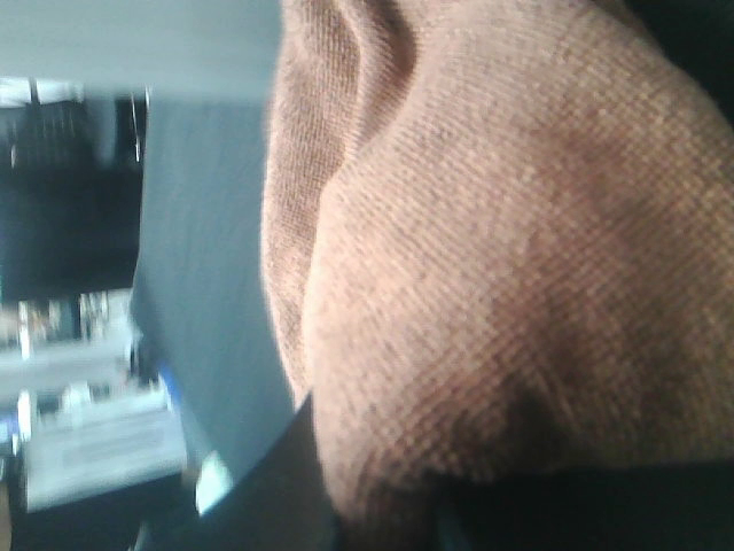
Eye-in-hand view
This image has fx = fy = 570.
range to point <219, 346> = 38 cm.
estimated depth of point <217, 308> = 39 cm.
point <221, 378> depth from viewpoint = 38 cm.
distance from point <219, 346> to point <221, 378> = 2 cm.
